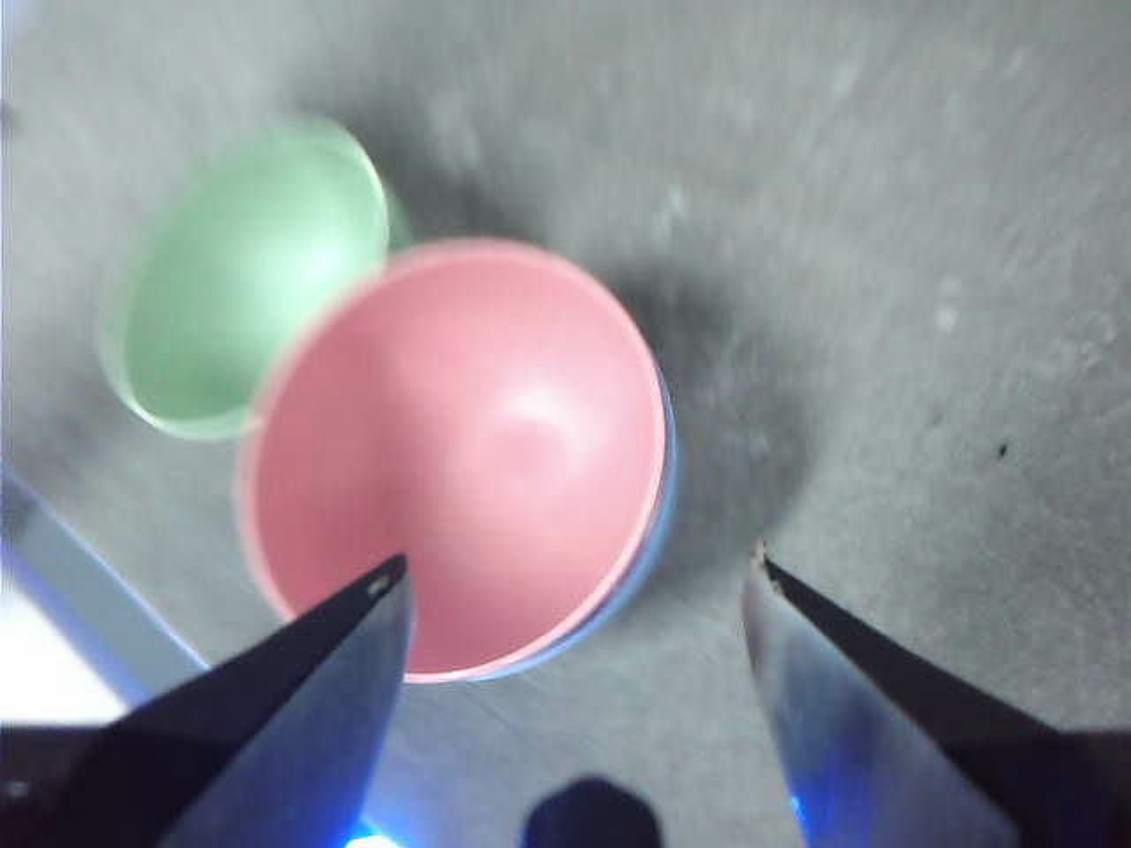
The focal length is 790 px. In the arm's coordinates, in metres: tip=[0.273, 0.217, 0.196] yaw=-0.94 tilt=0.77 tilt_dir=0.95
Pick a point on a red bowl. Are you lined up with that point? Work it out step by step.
Red bowl: at (462, 451)
Where the gripper would land if it went straight down: (721, 655)
Gap right in the image ≈ -0.107 m
Gap up in the image ≈ 0.086 m
Image right, in the arm's axes = (cos(yaw), sin(yaw)) = (cos(-0.94), sin(-0.94)) = (0.590, -0.808)
Image up, in the arm's axes = (-sin(yaw), cos(yaw)) = (0.808, 0.590)
Move = gap right × image right + gap up × image up = -0.107 × (0.590, -0.808) + 0.086 × (0.808, 0.590) = (0.006, 0.137) m
Target = tip + move = (0.273, 0.217) + (0.006, 0.137) = (0.279, 0.354) m
Length of the move = √(0.006² + 0.137²) = 0.137 m
Lined up (within 0.02 m)? 0.137 ≥ 0.02, so no
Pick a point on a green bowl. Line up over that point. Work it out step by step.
Green bowl: at (250, 301)
Where the gripper would land if it went straight down: (721, 655)
Gap right in the image ≈ -0.232 m
Gap up in the image ≈ 0.181 m
Image right, in the arm's axes = (cos(yaw), sin(yaw)) = (cos(-0.94), sin(-0.94)) = (0.590, -0.808)
Image up, in the arm's axes = (-sin(yaw), cos(yaw)) = (0.808, 0.590)
Move = gap right × image right + gap up × image up = -0.232 × (0.590, -0.808) + 0.181 × (0.808, 0.590) = (0.009, 0.294) m
Target = tip + move = (0.273, 0.217) + (0.009, 0.294) = (0.282, 0.511) m
Length of the move = √(0.009² + 0.294²) = 0.294 m
Already lined up (within 0.02 m)? 0.294 ≥ 0.02, so no
